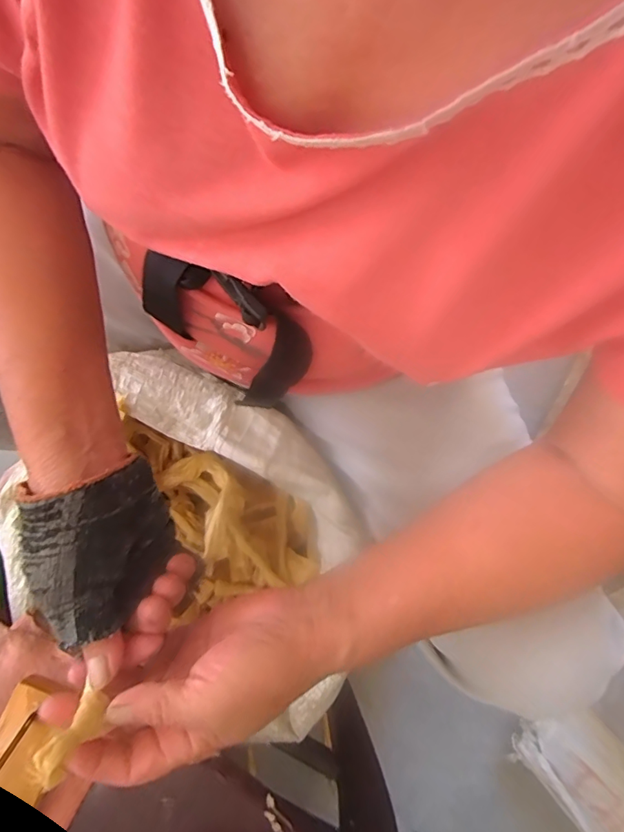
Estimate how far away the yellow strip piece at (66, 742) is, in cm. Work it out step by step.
Opposite edges: (104, 692), (39, 785)
Real span ~ 5.4 cm
Span in the image = sqrt((104 - 39)**2 + (785 - 692)**2) = 113 px
Focal length ~ 480 px
Depth = focal length * real span / span in the image = 480 * 5.4 / 113 = 22.9 cm
